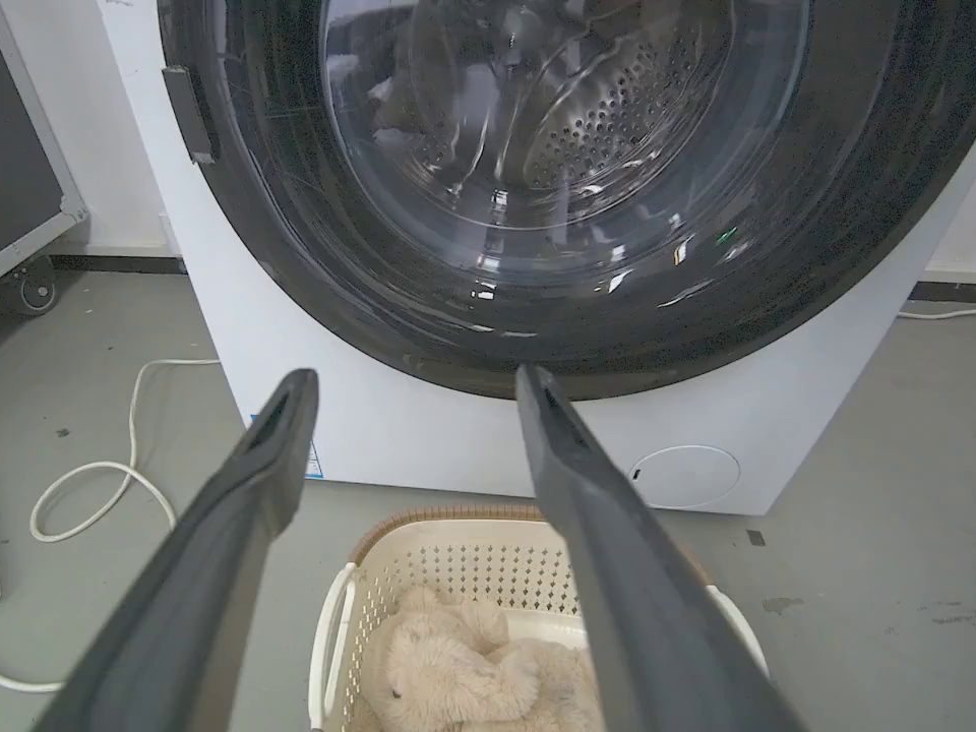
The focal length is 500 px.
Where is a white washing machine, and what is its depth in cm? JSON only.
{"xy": [622, 191], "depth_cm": 39.9}
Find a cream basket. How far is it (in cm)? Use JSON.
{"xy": [482, 552], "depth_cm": 46.7}
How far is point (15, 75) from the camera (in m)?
0.877
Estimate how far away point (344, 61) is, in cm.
34.6
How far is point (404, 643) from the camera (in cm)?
39.8
